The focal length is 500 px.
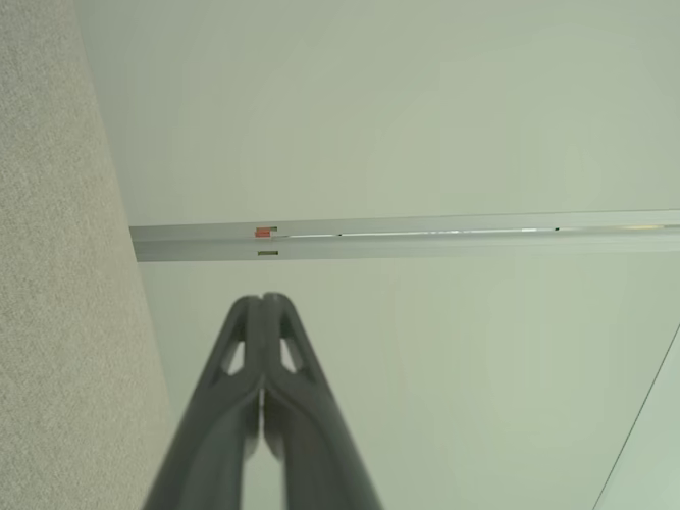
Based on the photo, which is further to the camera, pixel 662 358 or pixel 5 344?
pixel 662 358

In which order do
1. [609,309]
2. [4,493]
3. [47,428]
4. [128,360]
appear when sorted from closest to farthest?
[4,493]
[47,428]
[128,360]
[609,309]

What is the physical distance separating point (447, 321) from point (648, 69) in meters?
0.46

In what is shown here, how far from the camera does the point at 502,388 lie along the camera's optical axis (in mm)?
992

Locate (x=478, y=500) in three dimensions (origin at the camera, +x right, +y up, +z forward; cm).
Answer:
(30.4, -54.2, 113.5)

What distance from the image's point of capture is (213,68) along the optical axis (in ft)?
2.21

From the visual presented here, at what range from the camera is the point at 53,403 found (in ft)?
0.89

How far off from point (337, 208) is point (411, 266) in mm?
160

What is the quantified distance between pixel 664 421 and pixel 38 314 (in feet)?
3.79

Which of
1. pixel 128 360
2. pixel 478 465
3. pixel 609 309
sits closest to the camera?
pixel 128 360

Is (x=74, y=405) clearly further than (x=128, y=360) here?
No

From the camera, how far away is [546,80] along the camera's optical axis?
2.403 ft

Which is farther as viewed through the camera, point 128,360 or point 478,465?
point 478,465

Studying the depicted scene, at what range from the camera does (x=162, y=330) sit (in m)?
0.88

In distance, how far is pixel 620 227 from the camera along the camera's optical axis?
848 mm

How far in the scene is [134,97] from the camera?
0.68 metres

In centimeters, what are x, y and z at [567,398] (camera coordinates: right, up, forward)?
(42.3, -27.2, 101.1)

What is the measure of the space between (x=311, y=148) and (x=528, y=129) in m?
0.30

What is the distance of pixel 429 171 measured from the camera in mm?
784

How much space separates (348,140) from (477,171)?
0.20m

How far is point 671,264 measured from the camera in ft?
2.90

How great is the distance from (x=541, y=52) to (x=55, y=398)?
2.320 feet

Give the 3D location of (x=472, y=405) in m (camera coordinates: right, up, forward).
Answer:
(0.253, -0.292, 1.010)
